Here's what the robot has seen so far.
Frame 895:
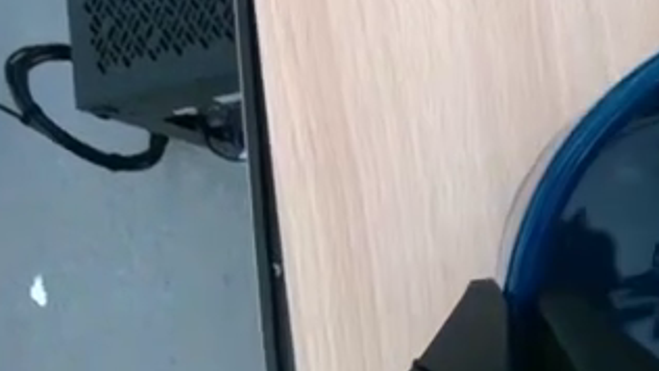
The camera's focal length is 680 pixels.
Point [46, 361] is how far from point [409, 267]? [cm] ~133.5 centimetres
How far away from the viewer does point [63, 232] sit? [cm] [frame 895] ~140.5 centimetres
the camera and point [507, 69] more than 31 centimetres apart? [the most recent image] no
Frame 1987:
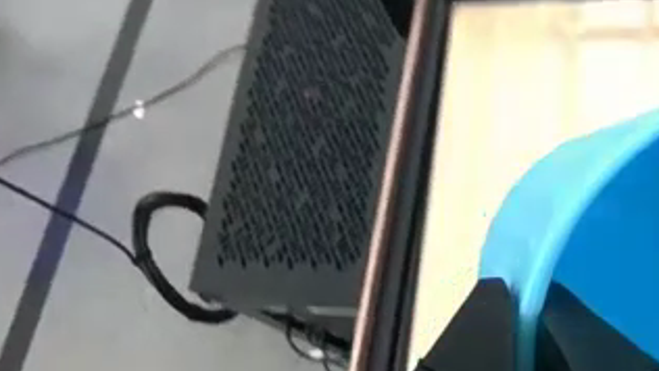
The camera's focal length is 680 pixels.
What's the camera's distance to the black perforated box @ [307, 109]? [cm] ~85.8 centimetres
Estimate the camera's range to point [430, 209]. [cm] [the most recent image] ~29.6 centimetres
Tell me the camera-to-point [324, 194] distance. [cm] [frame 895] ~21.2 centimetres
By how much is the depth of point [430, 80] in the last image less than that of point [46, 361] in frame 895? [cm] 89.8 centimetres
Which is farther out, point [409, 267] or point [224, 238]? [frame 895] point [224, 238]
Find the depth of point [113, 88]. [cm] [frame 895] ~75.4 centimetres
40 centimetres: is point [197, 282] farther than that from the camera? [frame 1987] yes
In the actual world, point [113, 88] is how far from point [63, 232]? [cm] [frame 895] ~73.4 centimetres
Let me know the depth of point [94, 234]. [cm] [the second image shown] ~161.0 centimetres
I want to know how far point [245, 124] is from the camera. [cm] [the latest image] ~88.4 centimetres
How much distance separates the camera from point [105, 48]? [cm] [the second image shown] ~185.1 centimetres
